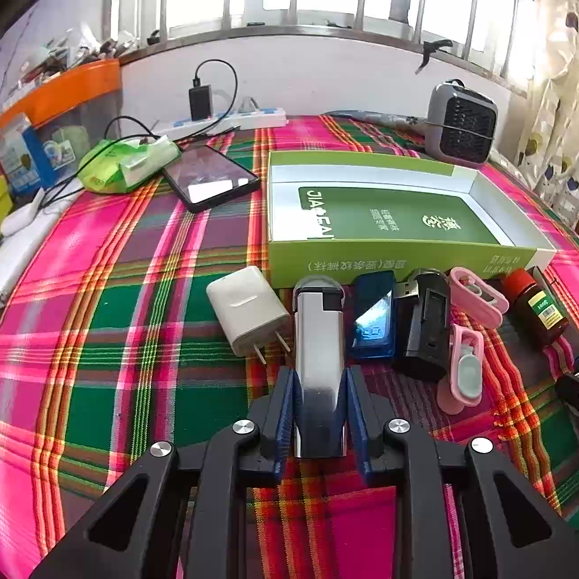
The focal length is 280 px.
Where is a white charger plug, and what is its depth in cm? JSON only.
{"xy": [252, 316], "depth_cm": 12.9}
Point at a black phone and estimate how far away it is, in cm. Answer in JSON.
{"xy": [202, 175], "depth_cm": 24.7}
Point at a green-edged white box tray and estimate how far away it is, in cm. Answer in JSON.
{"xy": [346, 214], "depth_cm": 21.9}
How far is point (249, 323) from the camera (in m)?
0.127
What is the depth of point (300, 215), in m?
0.213
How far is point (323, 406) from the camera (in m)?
0.109
